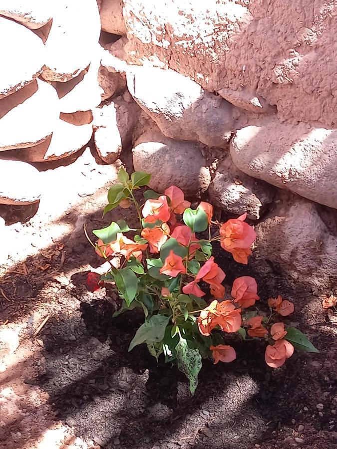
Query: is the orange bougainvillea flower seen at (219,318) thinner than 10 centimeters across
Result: Yes.
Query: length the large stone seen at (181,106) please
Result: Roughly 16.8 centimeters.
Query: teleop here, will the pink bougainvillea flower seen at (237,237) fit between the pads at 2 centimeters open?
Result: No.
